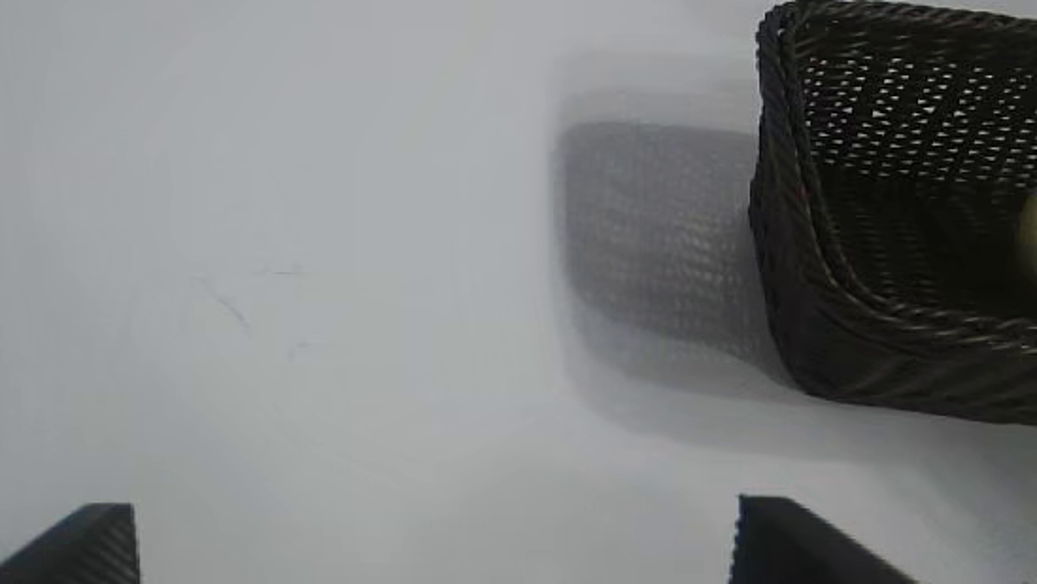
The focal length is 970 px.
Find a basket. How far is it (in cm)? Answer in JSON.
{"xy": [896, 165], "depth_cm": 51.1}
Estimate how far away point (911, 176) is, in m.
0.515
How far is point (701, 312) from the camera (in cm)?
47.1
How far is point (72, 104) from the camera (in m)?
0.519
